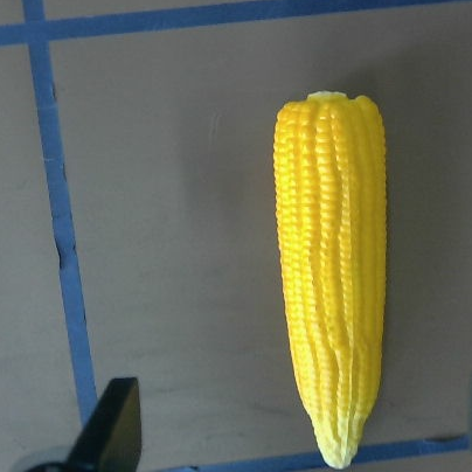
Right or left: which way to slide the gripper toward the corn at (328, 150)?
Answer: right
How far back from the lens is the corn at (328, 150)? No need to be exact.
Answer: 231 millimetres
